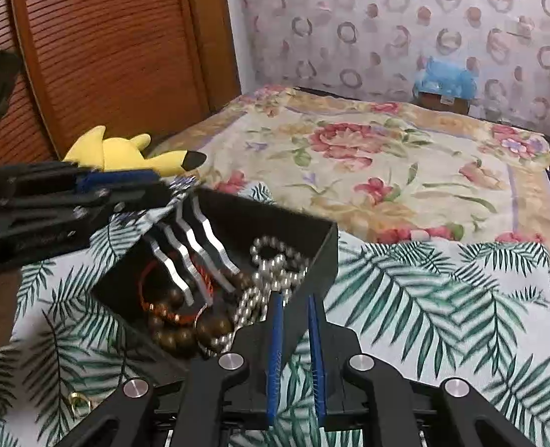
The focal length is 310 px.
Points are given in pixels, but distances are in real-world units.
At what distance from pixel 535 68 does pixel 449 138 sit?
40.88 inches

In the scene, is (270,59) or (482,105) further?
(270,59)

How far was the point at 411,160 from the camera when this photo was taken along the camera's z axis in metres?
0.865

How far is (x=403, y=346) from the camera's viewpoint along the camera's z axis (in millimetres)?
180

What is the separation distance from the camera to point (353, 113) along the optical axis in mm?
1159

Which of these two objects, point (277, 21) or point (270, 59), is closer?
point (277, 21)

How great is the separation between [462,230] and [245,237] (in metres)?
0.568

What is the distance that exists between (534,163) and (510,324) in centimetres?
99.1

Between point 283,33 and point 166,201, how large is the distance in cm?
210.3

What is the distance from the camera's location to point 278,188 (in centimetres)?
80.5

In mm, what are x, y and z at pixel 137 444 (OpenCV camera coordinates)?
(-31, 48, 49)

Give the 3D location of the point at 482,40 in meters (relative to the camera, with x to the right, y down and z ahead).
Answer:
(1.165, -1.062, 1.230)

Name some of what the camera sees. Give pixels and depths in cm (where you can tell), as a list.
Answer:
- black jewelry box (297, 233): 22.0 cm
- pearl necklace (267, 269)
- palm-leaf bedspread (447, 289): 20.2 cm

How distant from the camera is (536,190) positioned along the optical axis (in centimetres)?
67.8

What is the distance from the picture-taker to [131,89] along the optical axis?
0.970 m

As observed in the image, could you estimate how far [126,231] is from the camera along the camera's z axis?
32.0cm

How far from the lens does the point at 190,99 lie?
1.245m

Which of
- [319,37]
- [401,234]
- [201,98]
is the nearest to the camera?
[401,234]
